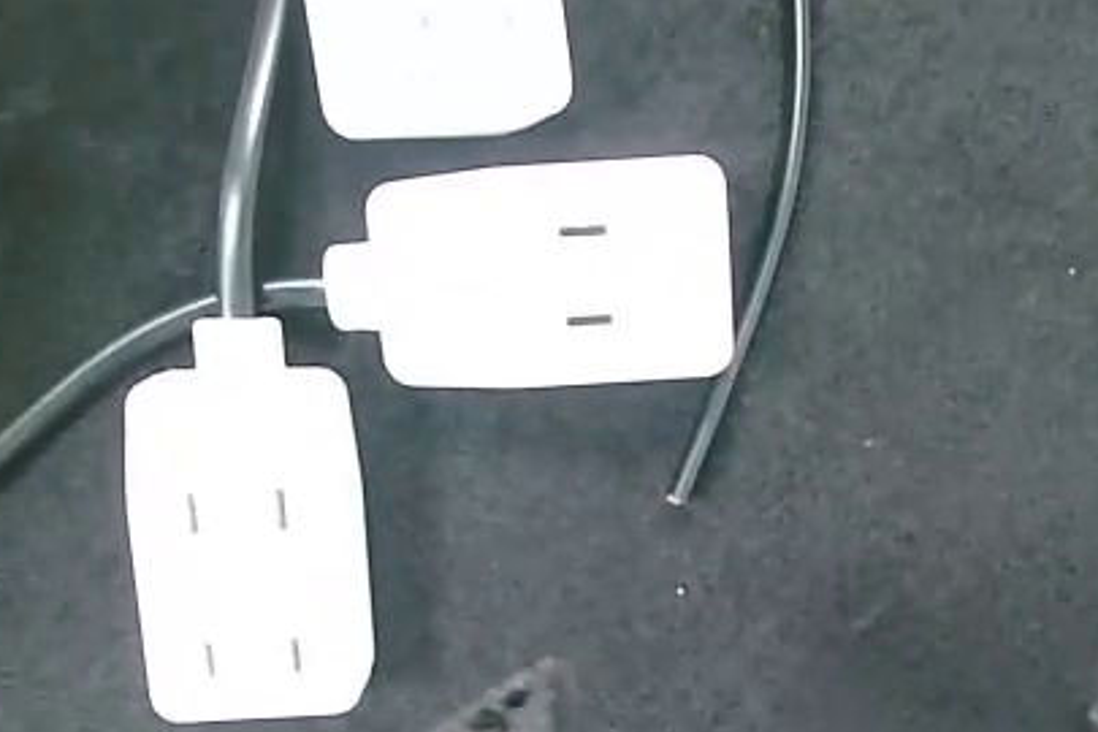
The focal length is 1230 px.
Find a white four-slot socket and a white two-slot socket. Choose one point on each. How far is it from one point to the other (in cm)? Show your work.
White four-slot socket: at (248, 538), depth ≈ 17.1 cm
White two-slot socket: at (532, 272), depth ≈ 16.8 cm
Offset in the image plane ≈ 5.4 cm
Depth offset = 17.1 − 16.8 = 0.3 cm
Total distance = √(offset in the image plane² + depth offset²) = √(5.4² + 0.3²) = 5.4 cm
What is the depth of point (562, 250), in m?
0.17
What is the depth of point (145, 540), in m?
0.17
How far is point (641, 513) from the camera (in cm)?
19.7
